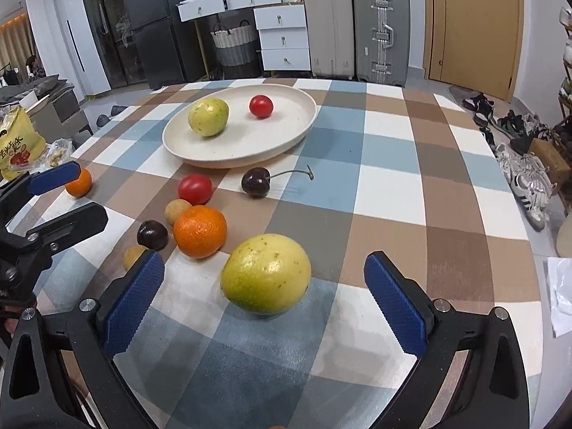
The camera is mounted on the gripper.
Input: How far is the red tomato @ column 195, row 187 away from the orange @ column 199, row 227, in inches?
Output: 2.4 inches
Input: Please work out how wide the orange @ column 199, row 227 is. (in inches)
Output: 1.8 inches
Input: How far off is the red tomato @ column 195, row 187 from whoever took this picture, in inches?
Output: 9.4 inches
